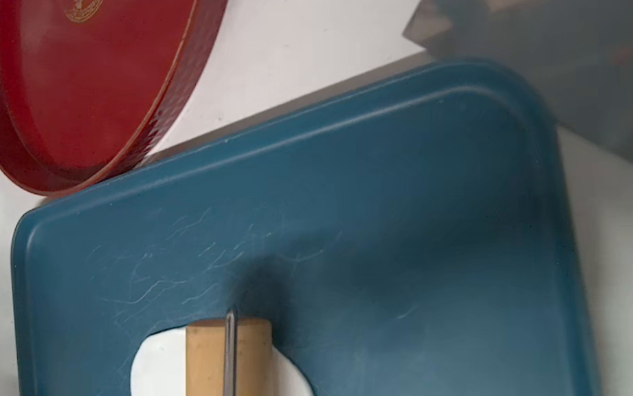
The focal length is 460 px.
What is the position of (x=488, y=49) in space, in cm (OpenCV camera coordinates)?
(6.4, -5.1, 18.7)

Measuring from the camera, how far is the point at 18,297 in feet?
1.12

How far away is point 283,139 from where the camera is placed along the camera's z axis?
0.23 m

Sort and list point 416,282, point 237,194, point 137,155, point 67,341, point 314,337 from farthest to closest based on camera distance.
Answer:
point 67,341, point 137,155, point 237,194, point 314,337, point 416,282

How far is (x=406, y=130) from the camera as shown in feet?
0.64

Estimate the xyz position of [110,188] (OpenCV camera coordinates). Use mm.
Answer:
(-133, -6, 286)

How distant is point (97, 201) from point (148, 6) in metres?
0.12

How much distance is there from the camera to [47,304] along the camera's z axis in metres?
0.33

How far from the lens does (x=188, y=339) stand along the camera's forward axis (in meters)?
0.19

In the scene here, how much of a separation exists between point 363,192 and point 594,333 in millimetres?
95

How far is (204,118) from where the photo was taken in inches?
10.30

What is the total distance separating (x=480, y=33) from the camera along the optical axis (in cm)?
18.8

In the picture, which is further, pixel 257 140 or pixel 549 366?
pixel 257 140

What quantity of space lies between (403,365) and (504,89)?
4.18 inches

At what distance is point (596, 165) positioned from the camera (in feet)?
0.55

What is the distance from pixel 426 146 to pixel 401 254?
1.65 inches

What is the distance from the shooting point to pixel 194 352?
0.19 m

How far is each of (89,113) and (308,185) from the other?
0.623ft

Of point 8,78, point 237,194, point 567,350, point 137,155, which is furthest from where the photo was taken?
point 8,78

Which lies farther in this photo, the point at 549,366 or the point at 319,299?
the point at 319,299

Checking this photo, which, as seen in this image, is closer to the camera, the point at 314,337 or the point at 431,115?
the point at 431,115

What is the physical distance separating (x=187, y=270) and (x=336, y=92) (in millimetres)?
123

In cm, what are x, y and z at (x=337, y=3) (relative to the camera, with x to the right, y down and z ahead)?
(0.8, -8.2, 22.0)
